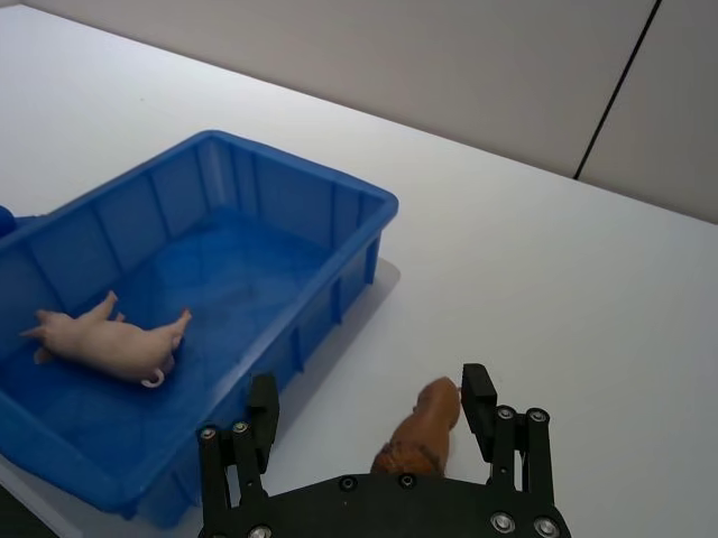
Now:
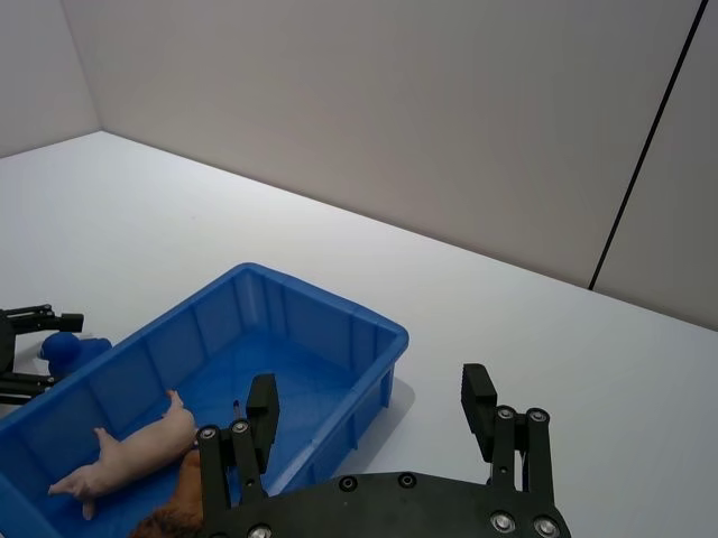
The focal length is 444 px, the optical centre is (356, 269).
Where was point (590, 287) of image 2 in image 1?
[576, 176]
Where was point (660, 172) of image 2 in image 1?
[666, 38]
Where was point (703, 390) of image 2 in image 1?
[685, 269]
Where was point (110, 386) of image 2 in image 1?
[56, 255]
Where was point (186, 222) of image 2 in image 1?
[135, 105]
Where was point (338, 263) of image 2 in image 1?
[311, 149]
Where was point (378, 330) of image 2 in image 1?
[364, 196]
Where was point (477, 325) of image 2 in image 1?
[462, 209]
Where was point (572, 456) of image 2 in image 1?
[562, 328]
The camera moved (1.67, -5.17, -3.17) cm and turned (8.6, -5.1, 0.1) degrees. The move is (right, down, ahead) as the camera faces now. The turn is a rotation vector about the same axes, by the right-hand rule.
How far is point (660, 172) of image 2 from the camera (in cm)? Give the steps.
Same point in image 1: (666, 38)
Lens distortion: small
Without the rotation = (666, 38) rotated by (-8.6, 5.1, -0.1) degrees = (705, 104)
Disparity in y = 104 - 172 = -68 px
Pixels from centre = 104 - 269 = -165 px
Depth = (focal length · move down - pixels from centre · move ahead) / disparity = (444 · (-5.17) - (-165) · (-3.17)) / (-68) = (-2295.48 - 523.05) / (-68) = -2818.53 / (-68) = 41.4 cm
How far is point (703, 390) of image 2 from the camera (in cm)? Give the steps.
Same point in image 1: (685, 269)
Lens distortion: small
Without the rotation = (685, 269) rotated by (-8.6, 5.1, -0.1) degrees = (755, 338)
Disparity in x = 755 - 703 = 52 px
Pixels from centre = 755 - 356 = 399 px
Depth = (focal length · move right - pixels from centre · move ahead) / disparity = (444 · 1.67 - 399 · (-3.17)) / 52 = (741.48 - (-1264.83)) / 52 = 2006.31 / 52 = 38.6 cm
